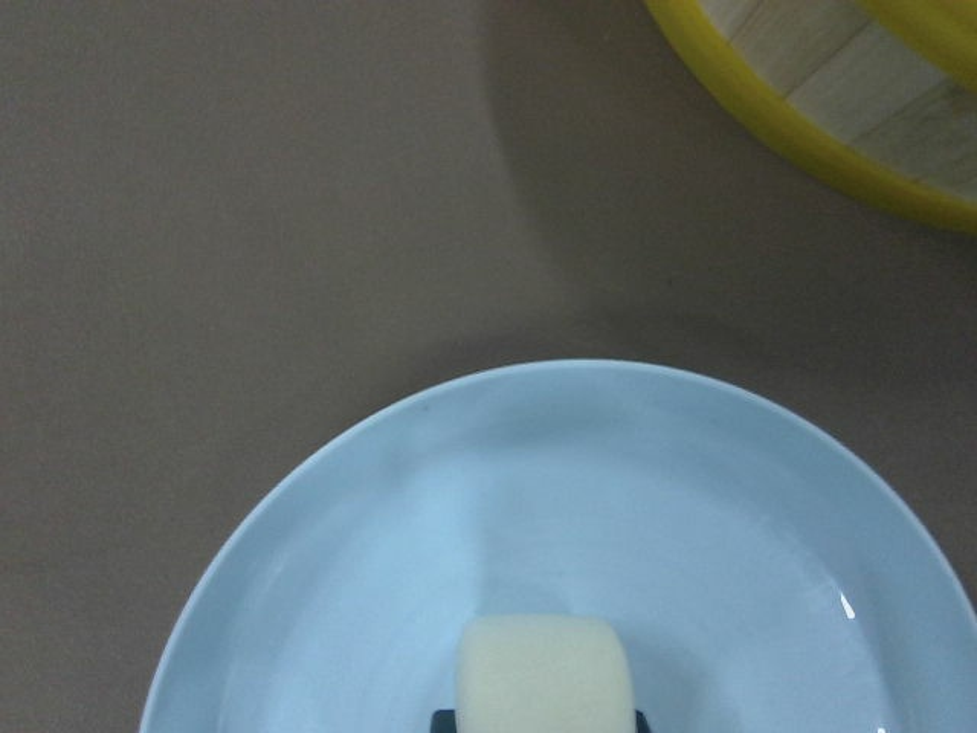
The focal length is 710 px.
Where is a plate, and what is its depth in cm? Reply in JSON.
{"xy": [779, 596], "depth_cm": 16.8}
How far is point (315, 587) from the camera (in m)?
0.162
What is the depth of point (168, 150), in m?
0.169
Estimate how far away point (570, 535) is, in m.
0.168
